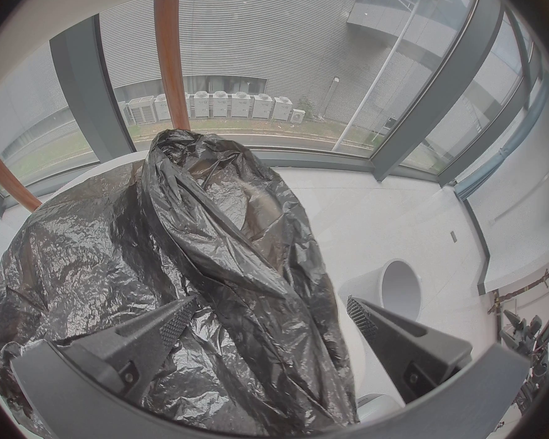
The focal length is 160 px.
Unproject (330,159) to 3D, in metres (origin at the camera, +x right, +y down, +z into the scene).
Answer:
(0.323, -0.342, 0.876)

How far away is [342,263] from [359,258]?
0.10m

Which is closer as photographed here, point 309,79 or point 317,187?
point 309,79

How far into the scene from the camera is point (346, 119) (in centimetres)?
70.0

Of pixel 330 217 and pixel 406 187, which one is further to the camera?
pixel 406 187

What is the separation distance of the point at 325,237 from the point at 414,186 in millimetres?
1201

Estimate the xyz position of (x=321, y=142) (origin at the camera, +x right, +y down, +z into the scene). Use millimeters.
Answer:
(255, -412, 809)

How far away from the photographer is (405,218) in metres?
0.93

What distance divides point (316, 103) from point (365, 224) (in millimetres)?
640

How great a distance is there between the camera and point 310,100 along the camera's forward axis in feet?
1.98

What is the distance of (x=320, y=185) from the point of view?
0.83 metres

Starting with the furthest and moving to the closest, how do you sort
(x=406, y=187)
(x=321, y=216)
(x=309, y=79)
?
(x=406, y=187)
(x=321, y=216)
(x=309, y=79)

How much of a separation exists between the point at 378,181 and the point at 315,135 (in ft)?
1.97

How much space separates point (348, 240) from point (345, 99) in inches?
25.78

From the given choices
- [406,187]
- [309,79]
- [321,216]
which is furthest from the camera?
[406,187]

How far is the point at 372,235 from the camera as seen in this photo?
0.78 meters

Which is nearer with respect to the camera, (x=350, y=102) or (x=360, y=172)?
(x=350, y=102)

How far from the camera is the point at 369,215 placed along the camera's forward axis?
32.79 inches

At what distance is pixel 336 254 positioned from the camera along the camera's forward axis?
2.215ft

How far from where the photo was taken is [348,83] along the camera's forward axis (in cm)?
52.5

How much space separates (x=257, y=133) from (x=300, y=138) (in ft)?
0.72

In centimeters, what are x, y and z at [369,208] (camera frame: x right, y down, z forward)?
(54.6, -6.5, 86.1)

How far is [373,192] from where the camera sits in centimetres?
93.9
